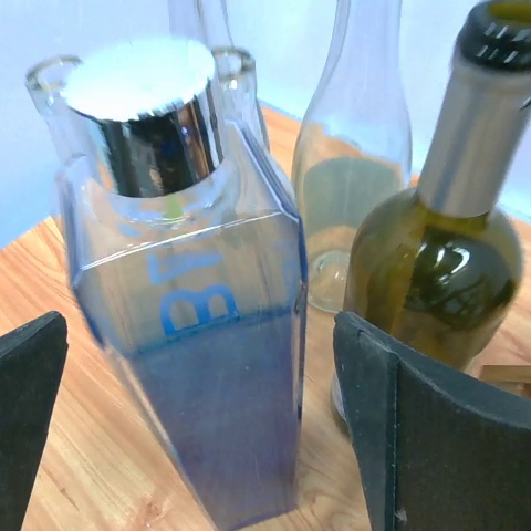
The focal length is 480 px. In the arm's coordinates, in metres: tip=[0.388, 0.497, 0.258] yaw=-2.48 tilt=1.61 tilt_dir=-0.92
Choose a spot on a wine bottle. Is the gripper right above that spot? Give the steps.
Wine bottle: pixel (435, 254)
Where the gripper would land: (198, 325)
Offset right in the picture ~ 0.091 m
Offset up in the picture ~ 0.046 m
Picture right, in the arm's axes = (cos(yaw), sin(yaw)) = (cos(-2.48), sin(-2.48)) = (-0.789, -0.614)
Picture up, in the arm's axes = (-sin(yaw), cos(yaw)) = (0.614, -0.789)
Move = offset right * picture right + offset up * picture up = 0.091 * (-0.789, -0.614) + 0.046 * (0.614, -0.789) = (-0.044, -0.092) m
New position = tip + move = (0.388, 0.497) + (-0.044, -0.092) = (0.344, 0.405) m
Distance to move = sqrt((-0.044)**2 + (-0.092)**2) = 0.102 m
Lined up (within 0.02 m)? 0.102 >= 0.02, so no
